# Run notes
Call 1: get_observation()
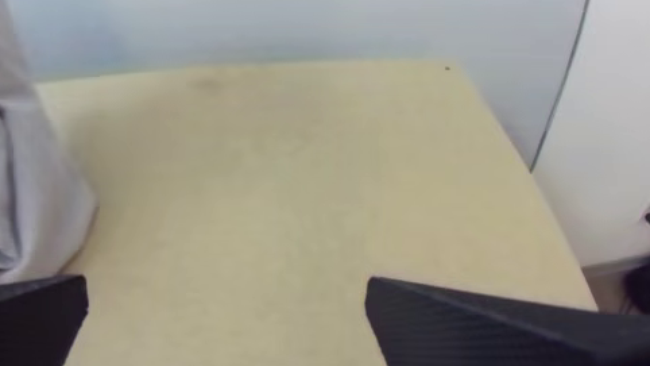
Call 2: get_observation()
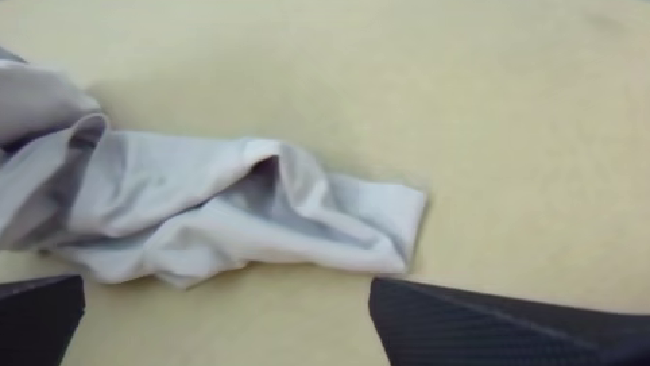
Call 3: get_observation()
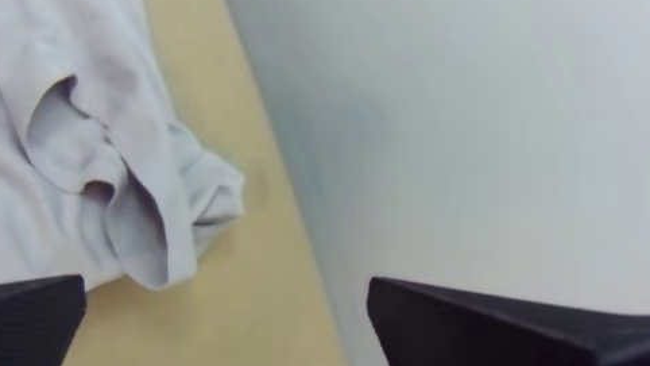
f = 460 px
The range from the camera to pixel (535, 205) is 18 in.
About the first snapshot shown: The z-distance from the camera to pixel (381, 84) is 20 in.
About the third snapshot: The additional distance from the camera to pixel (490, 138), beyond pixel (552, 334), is 16 in.
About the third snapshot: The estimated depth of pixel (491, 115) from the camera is 18 in.
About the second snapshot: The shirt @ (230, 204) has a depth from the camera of 11 in.
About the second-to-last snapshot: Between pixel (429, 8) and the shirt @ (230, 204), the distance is 9 in.
